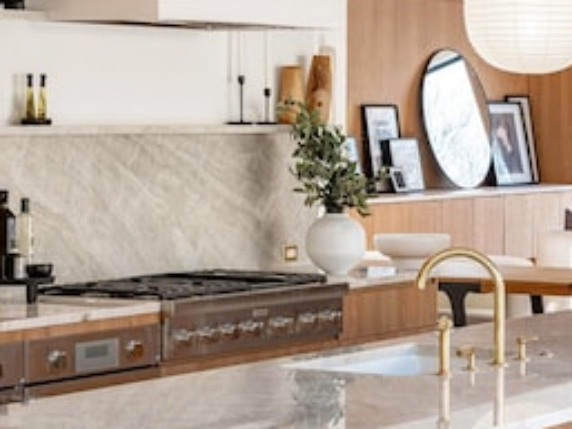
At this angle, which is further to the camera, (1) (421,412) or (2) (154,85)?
(2) (154,85)

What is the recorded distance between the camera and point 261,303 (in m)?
7.06

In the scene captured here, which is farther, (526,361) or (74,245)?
(74,245)

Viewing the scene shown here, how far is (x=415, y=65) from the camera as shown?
14151 mm

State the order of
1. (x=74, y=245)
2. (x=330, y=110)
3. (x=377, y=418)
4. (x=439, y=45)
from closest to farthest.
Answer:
(x=377, y=418) → (x=74, y=245) → (x=330, y=110) → (x=439, y=45)

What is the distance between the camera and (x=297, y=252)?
815 centimetres

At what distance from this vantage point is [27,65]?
7.04 m

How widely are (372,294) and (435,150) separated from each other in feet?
21.2

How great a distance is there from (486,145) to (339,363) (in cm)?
990

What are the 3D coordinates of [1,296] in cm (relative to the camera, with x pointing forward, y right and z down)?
(678, -96, 28)

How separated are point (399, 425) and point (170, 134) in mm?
3827

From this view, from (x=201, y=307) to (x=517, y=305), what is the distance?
4036mm

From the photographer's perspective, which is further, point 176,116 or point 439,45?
point 439,45

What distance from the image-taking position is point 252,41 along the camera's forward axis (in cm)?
810

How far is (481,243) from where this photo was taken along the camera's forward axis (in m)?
14.0

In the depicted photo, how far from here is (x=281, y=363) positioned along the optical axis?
4.93m

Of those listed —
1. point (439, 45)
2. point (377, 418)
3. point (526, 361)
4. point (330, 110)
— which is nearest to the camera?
point (377, 418)

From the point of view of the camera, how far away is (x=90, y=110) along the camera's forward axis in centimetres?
731

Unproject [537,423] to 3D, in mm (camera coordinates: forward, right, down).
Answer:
(4040, 510, 424)

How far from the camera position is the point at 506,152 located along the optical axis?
15.1m

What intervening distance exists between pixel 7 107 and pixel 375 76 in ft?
22.9

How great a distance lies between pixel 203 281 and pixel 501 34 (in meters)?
2.79

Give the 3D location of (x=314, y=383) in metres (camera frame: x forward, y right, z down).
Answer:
(4.53, 0.07, 0.38)
